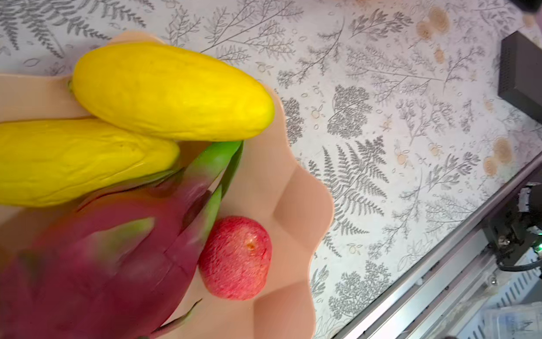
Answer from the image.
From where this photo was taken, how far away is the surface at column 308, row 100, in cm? 31.4 cm.
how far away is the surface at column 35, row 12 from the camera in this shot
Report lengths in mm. 257 mm.
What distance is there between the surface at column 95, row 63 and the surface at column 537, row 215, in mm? 482 mm.
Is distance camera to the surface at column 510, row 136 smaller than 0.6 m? Yep.
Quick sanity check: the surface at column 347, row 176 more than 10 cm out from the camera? Yep.
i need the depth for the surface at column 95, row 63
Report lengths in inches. 7.3 in.
